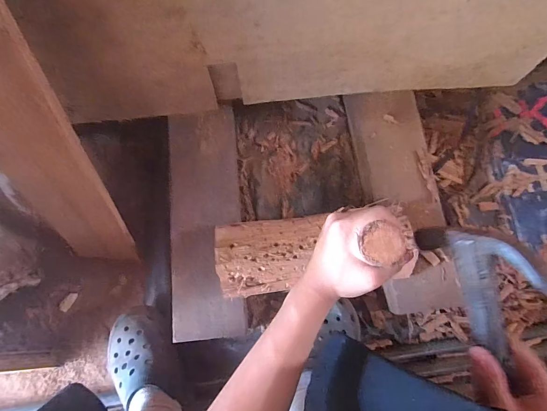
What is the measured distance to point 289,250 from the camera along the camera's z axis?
492 millimetres

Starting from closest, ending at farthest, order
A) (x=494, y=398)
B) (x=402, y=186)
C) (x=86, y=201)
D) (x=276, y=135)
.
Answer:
(x=494, y=398) < (x=86, y=201) < (x=402, y=186) < (x=276, y=135)

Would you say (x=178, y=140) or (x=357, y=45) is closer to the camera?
(x=357, y=45)

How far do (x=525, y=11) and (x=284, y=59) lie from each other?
1.122ft

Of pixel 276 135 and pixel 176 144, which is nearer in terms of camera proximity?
pixel 176 144

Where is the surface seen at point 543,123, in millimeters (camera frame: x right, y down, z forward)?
(573, -175, 704)

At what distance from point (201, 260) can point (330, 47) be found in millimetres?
391

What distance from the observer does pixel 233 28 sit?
0.439 m

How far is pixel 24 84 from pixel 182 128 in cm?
28.4

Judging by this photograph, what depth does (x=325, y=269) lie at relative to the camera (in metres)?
0.319

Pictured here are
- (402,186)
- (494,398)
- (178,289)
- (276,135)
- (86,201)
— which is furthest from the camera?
(276,135)

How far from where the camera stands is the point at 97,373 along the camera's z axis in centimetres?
60.1

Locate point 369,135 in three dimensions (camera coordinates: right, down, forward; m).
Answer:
(0.175, -0.128, 0.602)

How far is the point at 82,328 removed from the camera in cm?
63.3

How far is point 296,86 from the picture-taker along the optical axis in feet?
1.859

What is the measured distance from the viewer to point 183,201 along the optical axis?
568 mm

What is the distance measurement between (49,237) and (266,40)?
52.3 cm

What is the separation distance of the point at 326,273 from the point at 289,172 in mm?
356

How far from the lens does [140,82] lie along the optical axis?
51.6cm

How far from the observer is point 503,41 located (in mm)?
522

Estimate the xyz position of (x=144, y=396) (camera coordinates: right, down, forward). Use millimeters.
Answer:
(-182, 270, 468)

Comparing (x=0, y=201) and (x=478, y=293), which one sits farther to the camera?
(x=0, y=201)

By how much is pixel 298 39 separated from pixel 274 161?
24.1 centimetres
